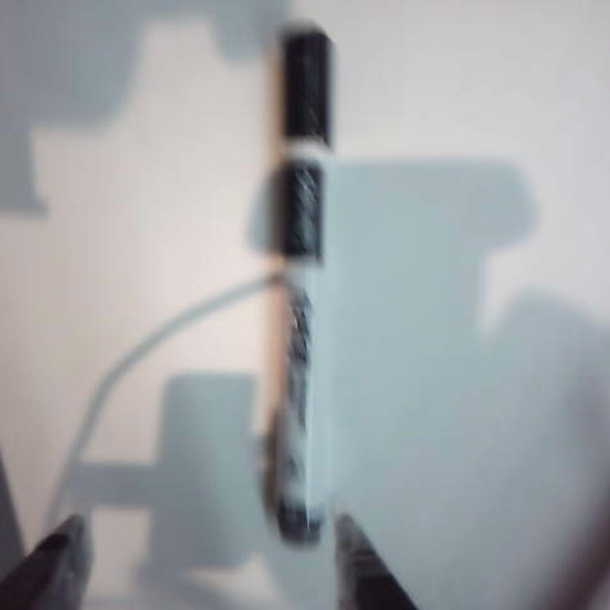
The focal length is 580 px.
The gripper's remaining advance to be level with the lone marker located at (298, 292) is 89 millimeters.
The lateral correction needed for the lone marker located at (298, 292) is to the right.
